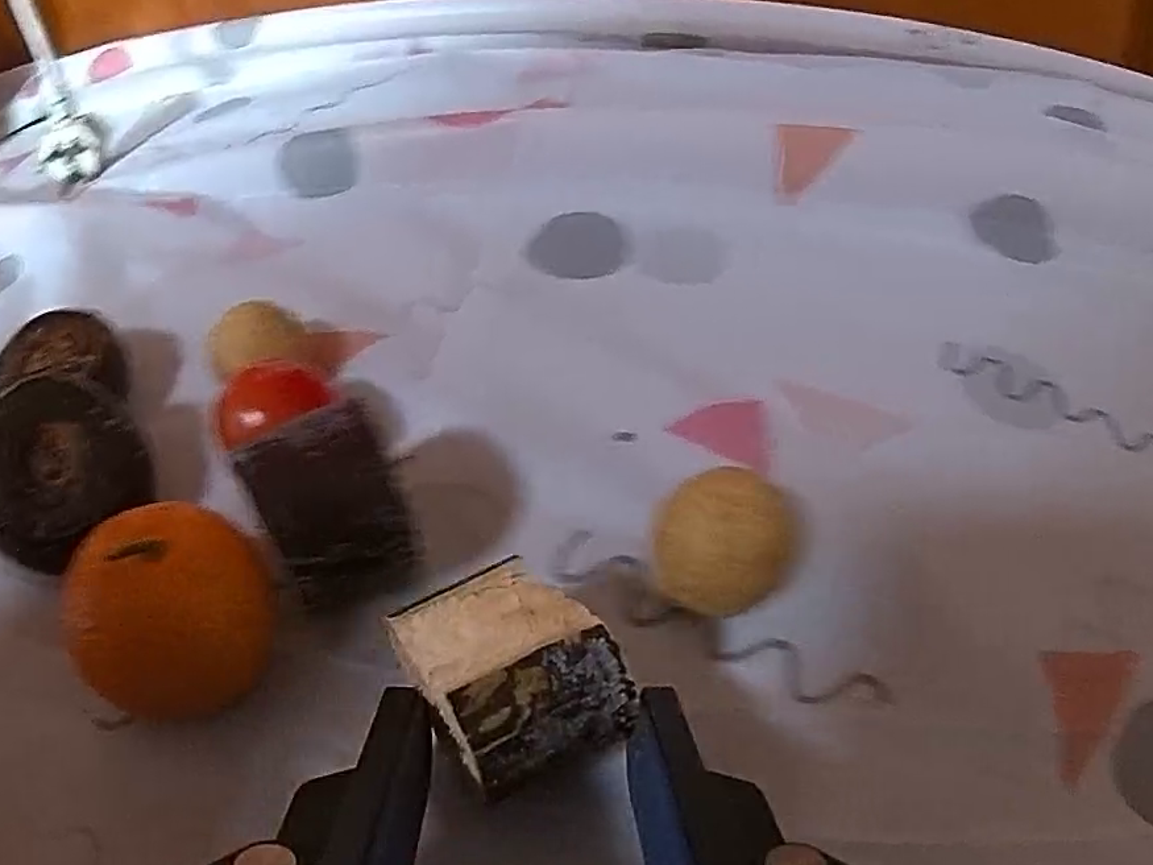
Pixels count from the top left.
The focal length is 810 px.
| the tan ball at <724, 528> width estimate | 26 mm. |
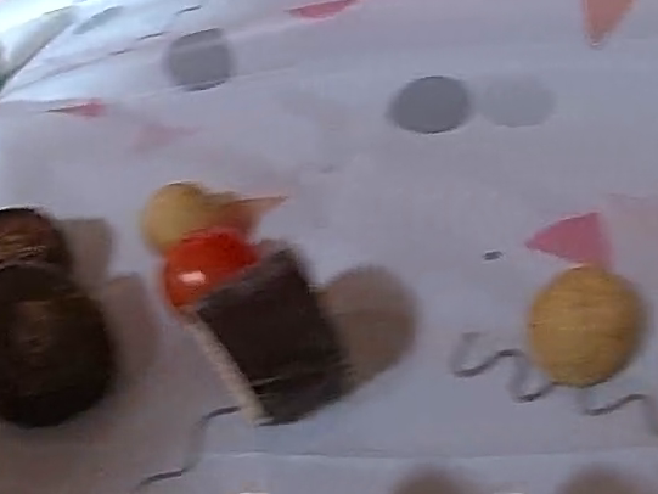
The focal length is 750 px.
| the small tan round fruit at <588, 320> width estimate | 28 mm. |
